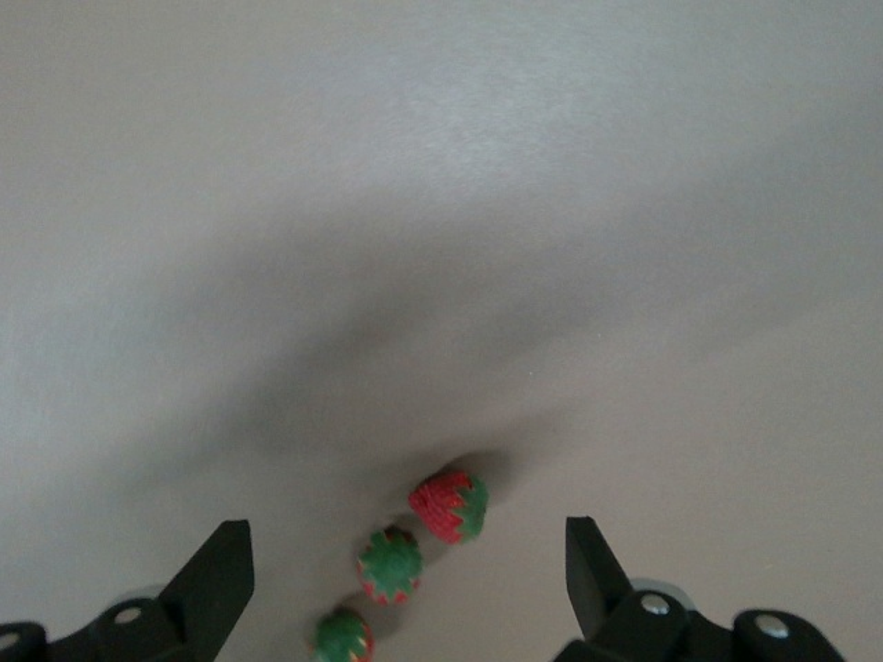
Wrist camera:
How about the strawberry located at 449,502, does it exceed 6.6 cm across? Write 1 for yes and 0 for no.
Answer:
0
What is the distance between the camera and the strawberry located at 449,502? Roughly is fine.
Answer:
23 cm
